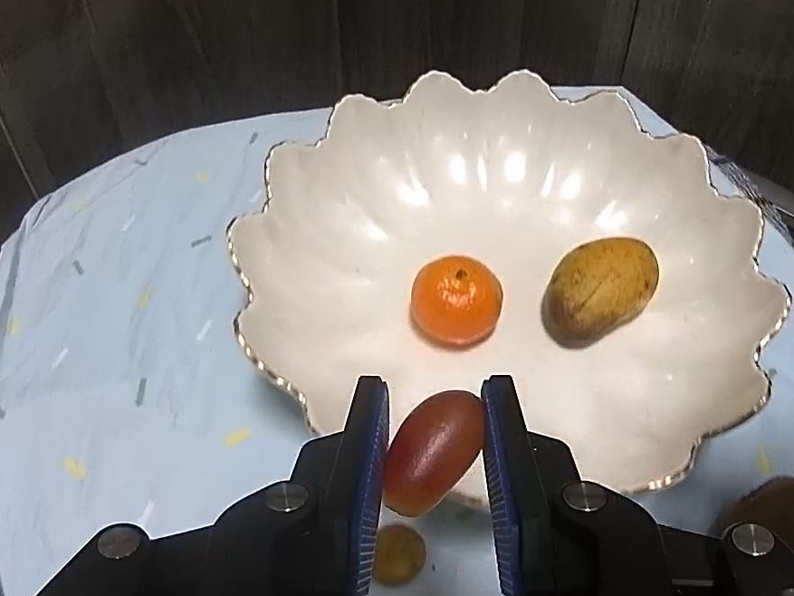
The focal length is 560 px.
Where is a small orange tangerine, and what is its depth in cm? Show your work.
Pixel: (457, 298)
Edges: (449, 349), (462, 255)
Apparent size = sqrt((462 - 449)**2 + (349 - 255)**2) = 95 px
Physical size ~ 4.8 cm
Depth = focal length * physical size / apparent size = 560 * 4.8 / 95 = 28.3 cm
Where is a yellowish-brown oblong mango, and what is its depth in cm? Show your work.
Pixel: (603, 289)
Edges: (574, 247), (620, 326)
Apparent size = sqrt((620 - 574)**2 + (326 - 247)**2) = 91 px
Physical size ~ 4.9 cm
Depth = focal length * physical size / apparent size = 560 * 4.9 / 91 = 30.2 cm
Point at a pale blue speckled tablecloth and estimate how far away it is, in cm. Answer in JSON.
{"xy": [95, 324], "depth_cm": 28.8}
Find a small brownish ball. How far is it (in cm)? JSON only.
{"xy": [396, 554], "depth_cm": 20.4}
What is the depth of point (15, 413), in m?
0.239
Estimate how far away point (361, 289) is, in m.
0.313
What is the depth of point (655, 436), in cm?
23.5
